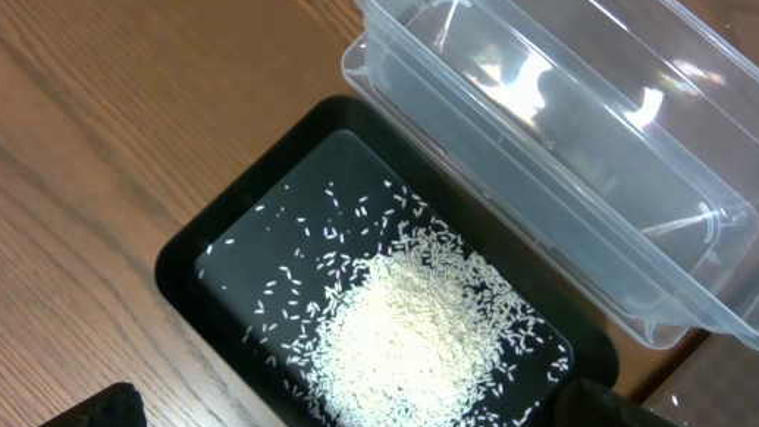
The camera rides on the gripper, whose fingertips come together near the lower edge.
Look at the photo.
[INFO] the black tray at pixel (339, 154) sideways correction (m): left: 0.007
[INFO] the black tray ahead of fingertips along the tool axis (m): 0.279
